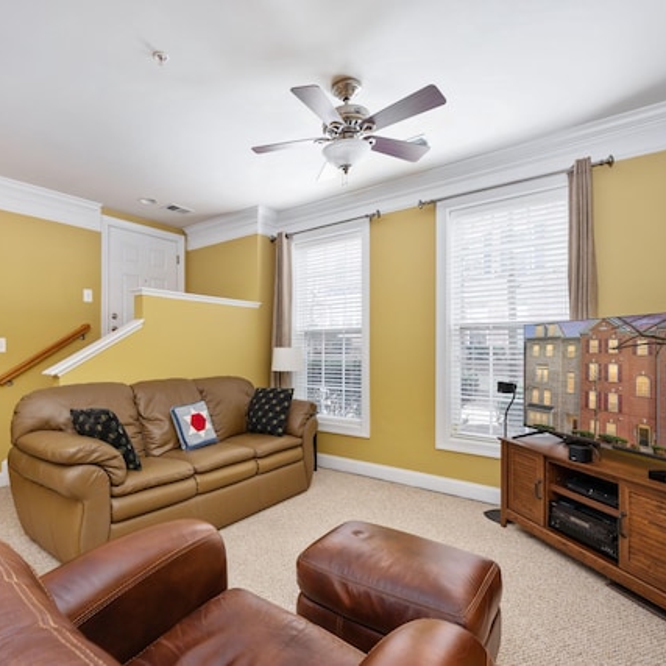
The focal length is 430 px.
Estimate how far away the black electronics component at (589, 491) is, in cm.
252.7
